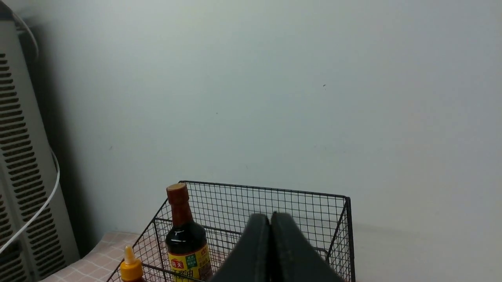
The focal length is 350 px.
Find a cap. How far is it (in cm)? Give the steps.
Pixel: (178, 197)
Opposite edges: (175, 183), (179, 204)
Size in the image = sqrt((179 - 175)**2 + (204 - 183)**2) = 21 px
Physical size ~ 3.3 cm
Distance from the camera = focal length * physical size / size in the image = 350 * 3.3 / 21 = 55.0 cm
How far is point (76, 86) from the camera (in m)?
1.093
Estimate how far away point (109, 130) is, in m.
1.068
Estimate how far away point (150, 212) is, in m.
1.079
